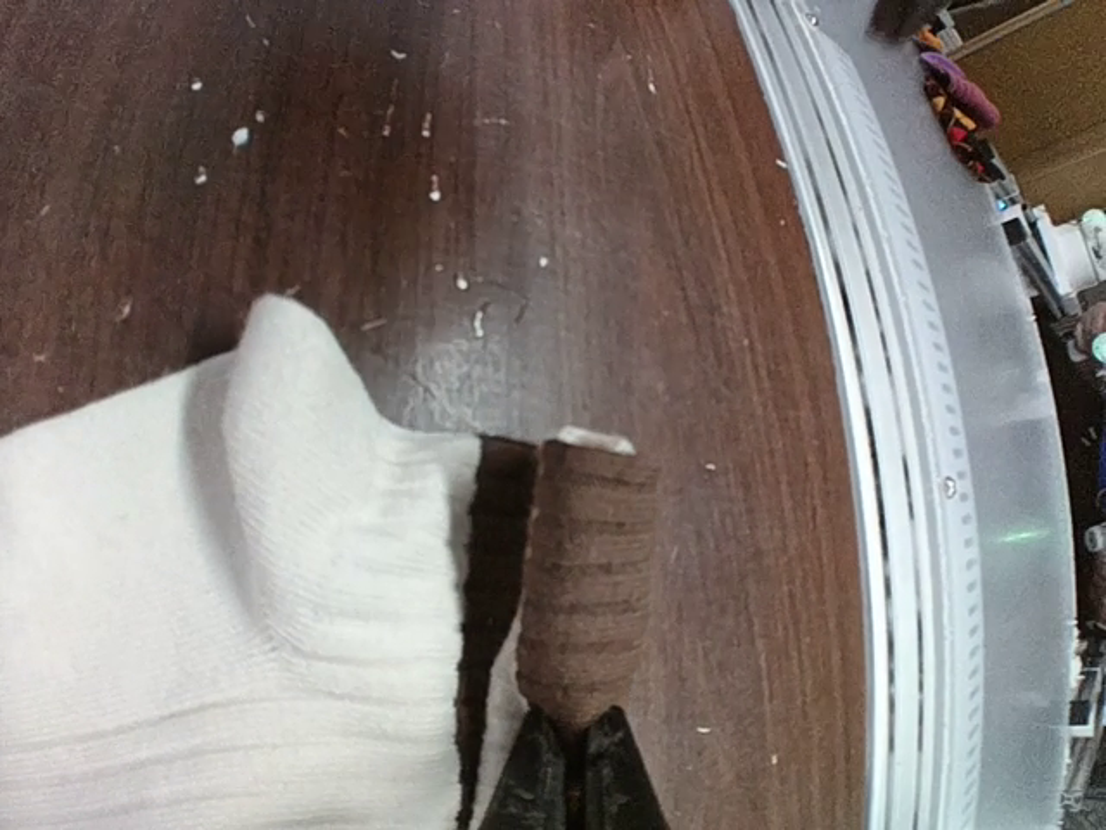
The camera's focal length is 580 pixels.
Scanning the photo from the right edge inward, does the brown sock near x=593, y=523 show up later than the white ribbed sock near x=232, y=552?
No
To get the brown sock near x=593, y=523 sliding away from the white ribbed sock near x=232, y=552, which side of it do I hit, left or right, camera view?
Left
